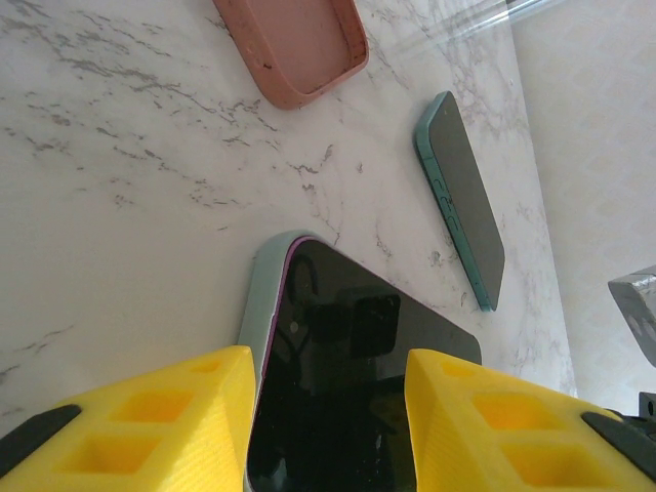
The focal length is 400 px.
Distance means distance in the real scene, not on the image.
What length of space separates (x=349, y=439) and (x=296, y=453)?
24 millimetres

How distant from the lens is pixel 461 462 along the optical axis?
5.7 centimetres

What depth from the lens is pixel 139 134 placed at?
0.10 meters

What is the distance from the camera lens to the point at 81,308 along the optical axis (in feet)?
0.26

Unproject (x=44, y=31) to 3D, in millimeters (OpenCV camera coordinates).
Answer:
(-58, -44, 82)

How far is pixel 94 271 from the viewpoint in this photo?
83 mm

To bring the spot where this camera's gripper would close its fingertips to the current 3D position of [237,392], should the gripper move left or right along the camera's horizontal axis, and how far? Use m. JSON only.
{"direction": "left", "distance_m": 0.019}

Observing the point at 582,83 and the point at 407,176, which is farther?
the point at 582,83

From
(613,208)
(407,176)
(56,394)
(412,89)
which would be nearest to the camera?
(56,394)

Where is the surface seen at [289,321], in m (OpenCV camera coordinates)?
(-0.010, 0.021, 0.111)

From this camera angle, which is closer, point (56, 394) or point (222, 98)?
point (56, 394)

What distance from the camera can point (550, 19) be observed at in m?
0.60

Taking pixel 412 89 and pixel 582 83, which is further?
pixel 582 83

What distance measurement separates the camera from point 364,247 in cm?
17.0

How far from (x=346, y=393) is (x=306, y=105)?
104 millimetres

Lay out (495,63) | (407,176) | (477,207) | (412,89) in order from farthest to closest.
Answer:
(495,63) → (477,207) → (412,89) → (407,176)

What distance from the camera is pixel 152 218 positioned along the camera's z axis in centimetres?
9.5

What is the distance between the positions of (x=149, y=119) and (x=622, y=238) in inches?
26.48

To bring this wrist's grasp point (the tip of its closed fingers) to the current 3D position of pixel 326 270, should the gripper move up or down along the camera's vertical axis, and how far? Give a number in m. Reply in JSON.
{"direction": "up", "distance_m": 0.022}

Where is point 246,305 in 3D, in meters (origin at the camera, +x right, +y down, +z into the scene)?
(-0.022, 0.017, 0.112)

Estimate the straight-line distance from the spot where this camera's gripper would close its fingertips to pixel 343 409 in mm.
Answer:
36

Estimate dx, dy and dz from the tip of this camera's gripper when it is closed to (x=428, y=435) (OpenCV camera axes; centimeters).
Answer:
(1.8, 0.6, -2.2)

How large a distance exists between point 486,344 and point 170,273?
9.69 inches

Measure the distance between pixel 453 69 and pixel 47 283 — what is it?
322 millimetres

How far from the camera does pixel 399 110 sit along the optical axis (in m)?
0.22

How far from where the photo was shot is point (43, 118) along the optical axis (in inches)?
3.14
